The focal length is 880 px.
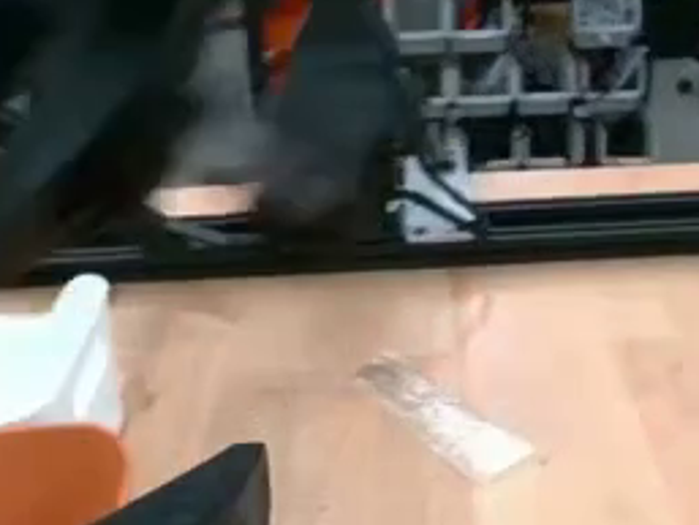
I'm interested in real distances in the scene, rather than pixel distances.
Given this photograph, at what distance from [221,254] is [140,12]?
42.7 centimetres

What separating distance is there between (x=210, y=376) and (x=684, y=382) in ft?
0.92

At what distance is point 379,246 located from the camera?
0.64 m

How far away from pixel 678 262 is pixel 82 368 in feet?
1.35

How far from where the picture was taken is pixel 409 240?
2.097ft

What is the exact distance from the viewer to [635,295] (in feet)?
1.91

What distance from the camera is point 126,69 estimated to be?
22.0cm

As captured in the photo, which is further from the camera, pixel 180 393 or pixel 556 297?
pixel 556 297

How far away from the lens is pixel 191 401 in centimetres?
51.5

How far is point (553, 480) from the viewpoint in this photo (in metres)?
0.43

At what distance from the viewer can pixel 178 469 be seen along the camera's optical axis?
0.46 meters

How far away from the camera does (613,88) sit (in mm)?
2164

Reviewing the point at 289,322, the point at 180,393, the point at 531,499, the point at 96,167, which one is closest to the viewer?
the point at 96,167

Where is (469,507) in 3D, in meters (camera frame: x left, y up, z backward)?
(-0.058, -0.118, -0.414)

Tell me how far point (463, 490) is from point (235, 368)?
178mm

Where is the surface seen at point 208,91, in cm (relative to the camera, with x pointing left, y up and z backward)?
(3.6, 4.4, -23.5)

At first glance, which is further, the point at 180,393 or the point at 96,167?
the point at 180,393

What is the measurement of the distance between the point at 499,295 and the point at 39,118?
1.396ft

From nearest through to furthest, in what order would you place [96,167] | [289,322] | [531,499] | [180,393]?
[96,167] < [531,499] < [180,393] < [289,322]

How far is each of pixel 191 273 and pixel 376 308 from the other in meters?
0.15

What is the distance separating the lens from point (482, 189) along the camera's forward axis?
2.407 ft

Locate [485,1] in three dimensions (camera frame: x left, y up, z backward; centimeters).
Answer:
(-33.8, 63.8, -217.9)

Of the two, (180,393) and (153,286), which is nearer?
(180,393)
